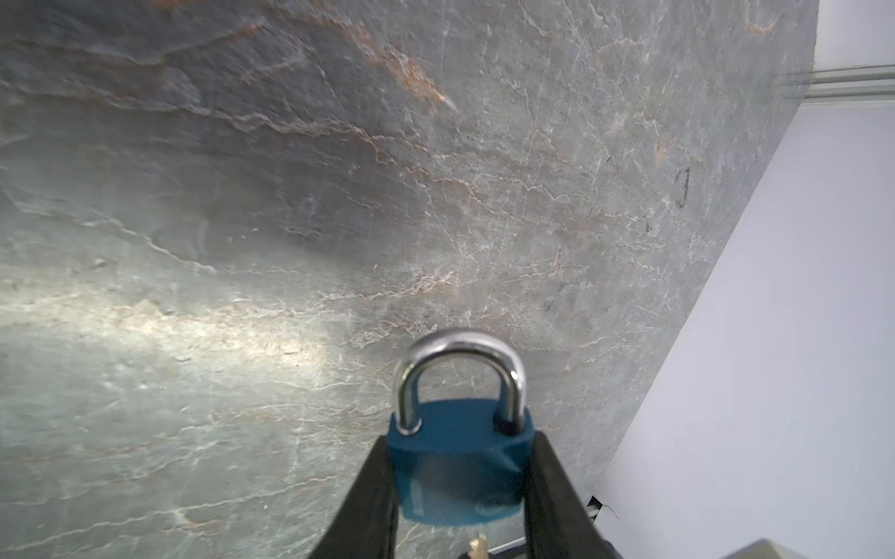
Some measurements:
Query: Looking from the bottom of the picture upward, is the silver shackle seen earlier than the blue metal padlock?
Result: No.
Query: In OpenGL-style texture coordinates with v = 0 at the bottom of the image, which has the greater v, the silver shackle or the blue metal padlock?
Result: The silver shackle.
